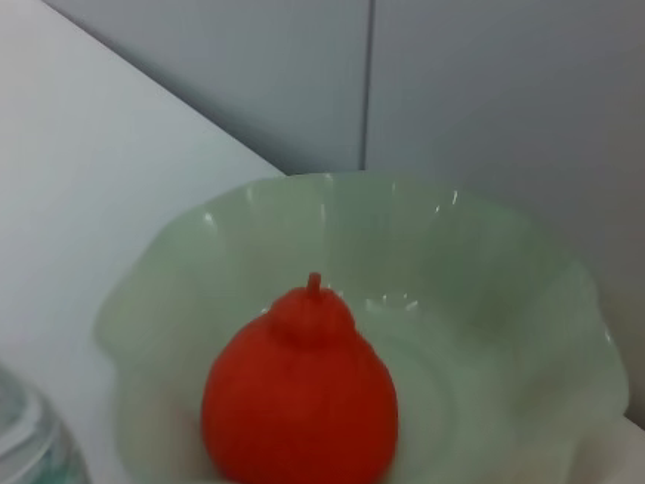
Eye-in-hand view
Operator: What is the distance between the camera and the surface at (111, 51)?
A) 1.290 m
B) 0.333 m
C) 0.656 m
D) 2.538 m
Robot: C) 0.656 m
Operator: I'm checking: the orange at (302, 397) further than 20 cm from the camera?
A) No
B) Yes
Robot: B) Yes
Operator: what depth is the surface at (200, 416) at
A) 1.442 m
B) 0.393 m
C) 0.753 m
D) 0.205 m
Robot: B) 0.393 m
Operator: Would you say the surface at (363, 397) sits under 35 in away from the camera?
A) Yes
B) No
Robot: A) Yes
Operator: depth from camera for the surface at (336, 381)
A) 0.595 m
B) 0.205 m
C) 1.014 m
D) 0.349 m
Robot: D) 0.349 m
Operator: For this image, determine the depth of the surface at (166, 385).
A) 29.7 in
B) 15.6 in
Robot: B) 15.6 in
